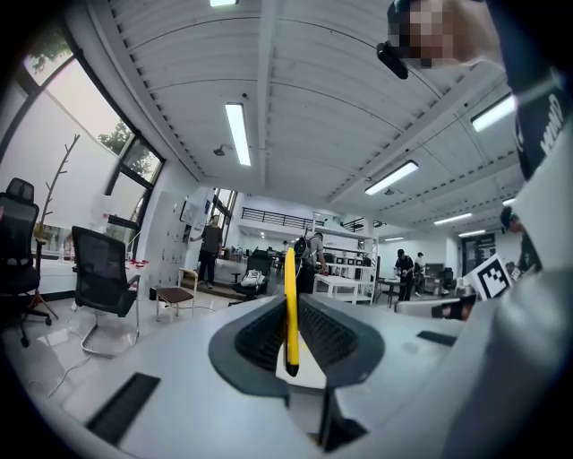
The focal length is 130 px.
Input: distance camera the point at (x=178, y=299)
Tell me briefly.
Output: The depth of the point at (x=178, y=299) is 1.14 meters.
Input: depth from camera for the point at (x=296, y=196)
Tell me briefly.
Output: The point at (x=296, y=196) sits 3.84 meters from the camera.
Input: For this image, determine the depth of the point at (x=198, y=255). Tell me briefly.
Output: The scene depth at the point at (x=198, y=255) is 3.26 meters.
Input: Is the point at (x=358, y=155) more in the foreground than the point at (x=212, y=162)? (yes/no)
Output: yes
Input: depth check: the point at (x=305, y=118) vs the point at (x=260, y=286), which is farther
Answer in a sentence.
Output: Comparing the point at (x=260, y=286) and the point at (x=305, y=118), the more distant object is the point at (x=260, y=286).
